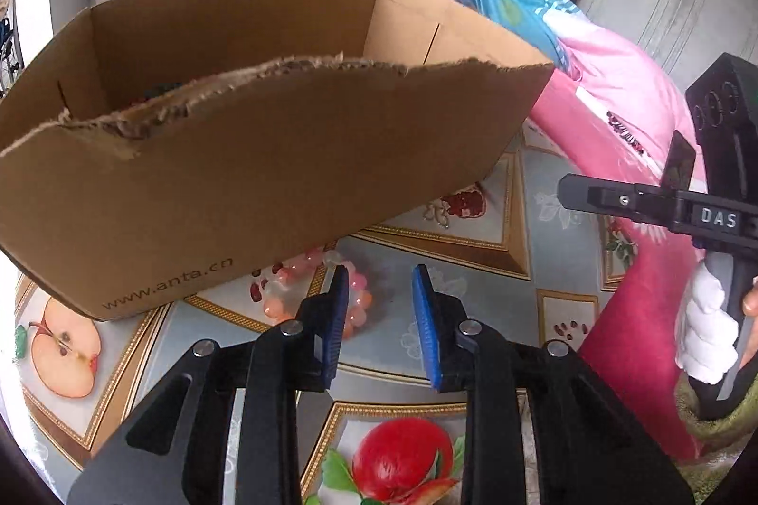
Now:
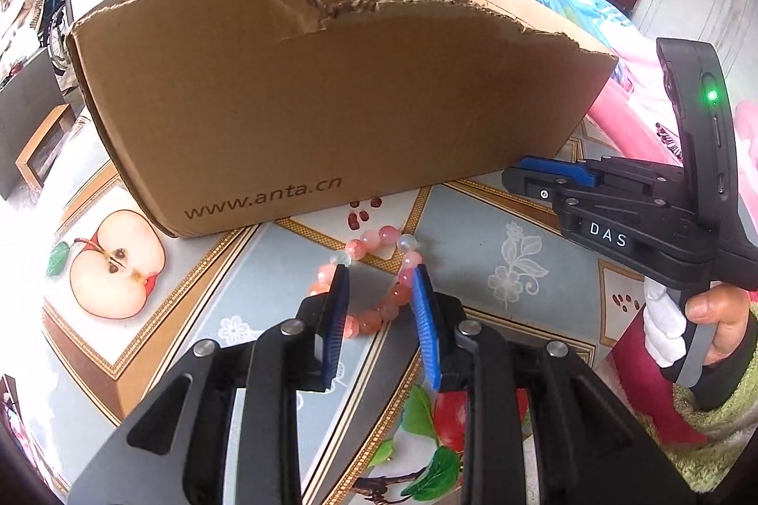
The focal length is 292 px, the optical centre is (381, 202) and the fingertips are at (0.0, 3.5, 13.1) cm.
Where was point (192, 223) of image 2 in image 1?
[112, 311]
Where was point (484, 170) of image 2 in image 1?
[398, 211]
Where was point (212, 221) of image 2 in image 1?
[128, 308]
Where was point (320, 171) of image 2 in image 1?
[207, 257]
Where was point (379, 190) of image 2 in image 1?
[280, 256]
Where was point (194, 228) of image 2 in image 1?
[116, 314]
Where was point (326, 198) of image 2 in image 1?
[225, 273]
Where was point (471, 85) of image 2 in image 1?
[350, 142]
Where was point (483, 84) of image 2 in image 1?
[365, 138]
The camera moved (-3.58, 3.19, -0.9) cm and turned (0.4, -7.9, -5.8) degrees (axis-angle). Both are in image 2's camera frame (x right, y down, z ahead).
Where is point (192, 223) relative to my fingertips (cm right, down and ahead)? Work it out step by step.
Match in image 1: (112, 311)
Lens distortion: too large to triangulate
Depth by eye ≈ 11.7 cm
Right of the camera ≈ -9.0 cm
Down from the camera ≈ 1.0 cm
From the fingertips = (right, down, depth) − fingertips = (-9.0, 1.0, 11.7) − (0.0, 3.5, 13.1) = (-9.0, -2.5, -1.4) cm
Between the fingers? no
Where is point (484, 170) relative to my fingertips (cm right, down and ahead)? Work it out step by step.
Match in image 1: (398, 211)
Lens distortion: small
Corrected for the turn = (398, 211) rotated by (-0.4, 7.9, 5.8) degrees = (438, 217)
Shift in y = 217 − 170 = 47 px
Pixels from centre = 217 − 202 = 15 px
Depth = (focal length × move down − pixels from centre × move ahead) / shift = (292 × 3.19 − 15 × (-0.9)) / 47 = (931.48 − (-13.5)) / 47 = 944.98 / 47 = 20.1 cm
Right of the camera ≈ 7.4 cm
Down from the camera ≈ -2.3 cm
From the fingertips = (right, down, depth) − fingertips = (7.4, -2.3, 20.1) − (0.0, 3.5, 13.1) = (7.4, -5.8, 7.0) cm
Between the fingers? no
